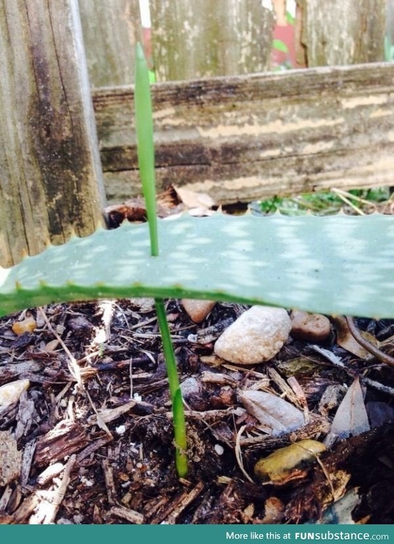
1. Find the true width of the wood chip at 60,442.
0.7in
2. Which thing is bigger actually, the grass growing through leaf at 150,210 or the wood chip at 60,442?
the grass growing through leaf
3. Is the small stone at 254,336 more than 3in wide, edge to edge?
no
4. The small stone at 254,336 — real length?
2.0in
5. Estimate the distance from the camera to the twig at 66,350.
22.4in
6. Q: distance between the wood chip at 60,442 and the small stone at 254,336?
5.4in
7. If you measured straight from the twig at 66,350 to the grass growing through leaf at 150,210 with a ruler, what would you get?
8.4in
